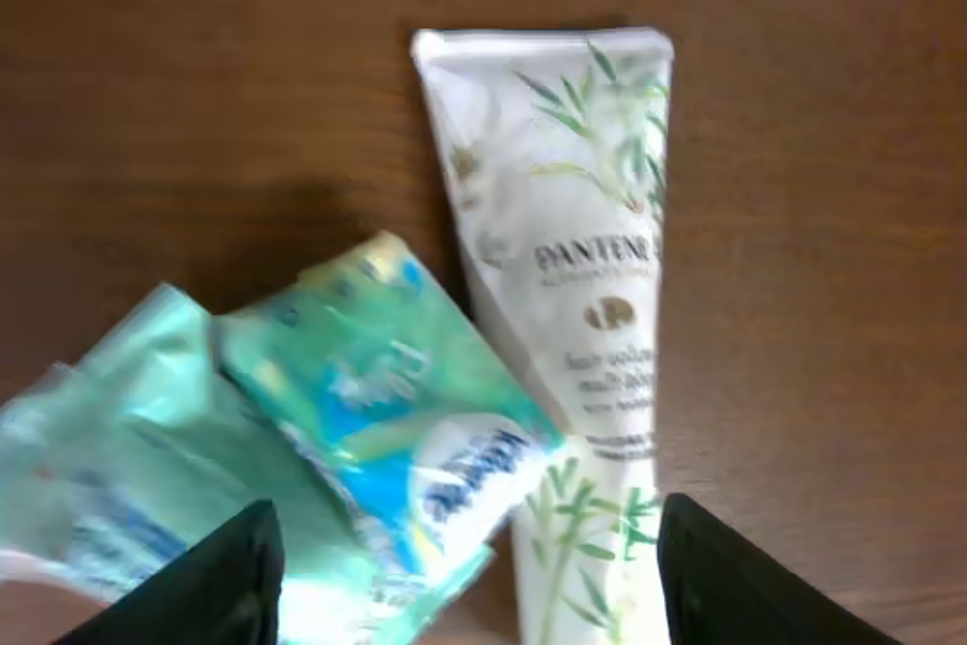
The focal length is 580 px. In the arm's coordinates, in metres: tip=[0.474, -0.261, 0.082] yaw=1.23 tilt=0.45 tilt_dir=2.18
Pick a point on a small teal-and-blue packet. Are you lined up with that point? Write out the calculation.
Small teal-and-blue packet: pixel (387, 416)
Spot straight below the gripper: (429, 466)
Error right in the image ≈ -0.009 m
Error up in the image ≈ 0.011 m
Image right, in the arm's axes = (cos(yaw), sin(yaw)) = (cos(1.23), sin(1.23)) = (0.334, 0.942)
Image up, in the arm's axes = (-sin(yaw), cos(yaw)) = (-0.942, 0.334)
Move = error right × image right + error up × image up = -0.009 × (0.334, 0.942) + 0.011 × (-0.942, 0.334) = (-0.013, -0.005) m
New position = tip + move = (0.474, -0.261) + (-0.013, -0.005) = (0.461, -0.266) m
Distance to move = √((-0.013)² + (-0.005)²) = 0.014 m
Lined up (within 0.02 m)? 0.014 < 0.02, so yes
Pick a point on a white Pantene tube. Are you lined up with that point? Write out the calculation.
White Pantene tube: pixel (577, 307)
Spot straight below the gripper: (429, 466)
Error right in the image ≈ 0.042 m
Error up in the image ≈ 0.033 m
Image right, in the arm's axes = (cos(yaw), sin(yaw)) = (cos(1.23), sin(1.23)) = (0.334, 0.942)
Image up, in the arm's axes = (-sin(yaw), cos(yaw)) = (-0.942, 0.334)
Move = error right × image right + error up × image up = 0.042 × (0.334, 0.942) + 0.033 × (-0.942, 0.334) = (-0.017, 0.051) m
New position = tip + move = (0.474, -0.261) + (-0.017, 0.051) = (0.457, -0.210) m
Distance to move = √((-0.017)² + 0.051²) = 0.054 m
Lined up (within 0.02 m)? 0.054 ≥ 0.02, so no
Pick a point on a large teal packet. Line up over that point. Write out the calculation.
Large teal packet: pixel (70, 511)
Spot straight below the gripper: (429, 466)
Error right in the image ≈ -0.073 m
Error up in the image ≈ -0.008 m
Image right, in the arm's axes = (cos(yaw), sin(yaw)) = (cos(1.23), sin(1.23)) = (0.334, 0.942)
Image up, in the arm's axes = (-sin(yaw), cos(yaw)) = (-0.942, 0.334)
Move = error right × image right + error up × image up = -0.073 × (0.334, 0.942) + (-0.008) × (-0.942, 0.334) = (-0.017, -0.071) m
New position = tip + move = (0.474, -0.261) + (-0.017, -0.071) = (0.457, -0.332) m
Distance to move = √((-0.017)² + (-0.071)²) = 0.073 m
Already lined up (within 0.02 m)? 0.073 ≥ 0.02, so no
